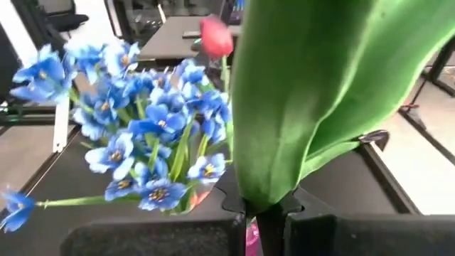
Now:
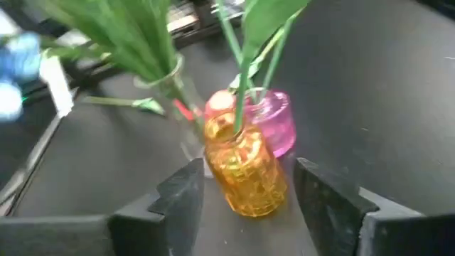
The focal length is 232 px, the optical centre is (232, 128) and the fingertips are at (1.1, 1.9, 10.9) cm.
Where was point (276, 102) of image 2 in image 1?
[253, 237]
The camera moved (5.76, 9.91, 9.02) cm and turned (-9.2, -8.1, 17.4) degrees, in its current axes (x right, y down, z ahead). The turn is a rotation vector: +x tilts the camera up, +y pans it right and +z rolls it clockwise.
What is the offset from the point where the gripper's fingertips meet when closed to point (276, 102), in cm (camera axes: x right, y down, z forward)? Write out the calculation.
Same point in image 1: (253, 237)
Lens distortion: small
Without the rotation = (253, 237) rotated by (9.2, 8.1, -17.4) degrees = (310, 182)
Disparity in y = 182 - 102 = 80 px
Pixels from centre = 182 - 128 = 54 px
Depth = (focal length * move down - pixels from centre * move ahead) / disparity = (232 * 9.91 - 54 * 9.02) / 80 = (2299.12 - 487.08) / 80 = 1812.04 / 80 = 22.7 cm
Right of the camera = (x - centre x) * depth / focal length = (276 - 232) * 22.7 / 232 = 4.3 cm
Down from the camera = (y - centre y) * depth / focal length = (102 - 128) * 22.7 / 232 = -2.5 cm
Offset = (right, down, depth) - fingertips = (4.3, -2.5, 22.7) - (1.1, 1.9, 10.9) = (3.2, -4.4, 11.8) cm
Between the fingers? no
